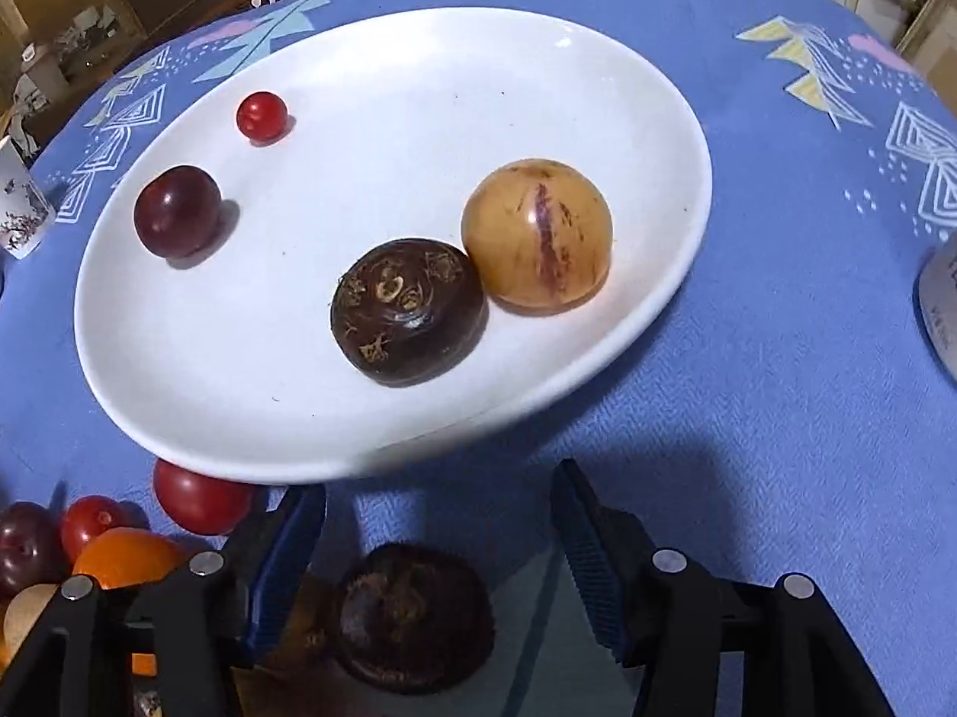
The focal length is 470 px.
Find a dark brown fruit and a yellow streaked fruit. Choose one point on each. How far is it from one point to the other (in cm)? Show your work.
Dark brown fruit: pixel (408, 310), depth ≈ 12.2 cm
Yellow streaked fruit: pixel (536, 235), depth ≈ 11.9 cm
Gap in the image plane ≈ 3.9 cm
Depth gap = 12.2 - 11.9 = 0.3 cm
Total distance = √(gap in the image plane² + depth gap²) = √(3.9² + 0.3²) = 3.9 cm
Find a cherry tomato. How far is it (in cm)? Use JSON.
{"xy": [261, 116], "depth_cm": 20.8}
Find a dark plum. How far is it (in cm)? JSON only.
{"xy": [177, 211], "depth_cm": 16.8}
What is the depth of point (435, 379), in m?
0.138
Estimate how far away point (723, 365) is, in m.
0.131
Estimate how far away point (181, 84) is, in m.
0.316
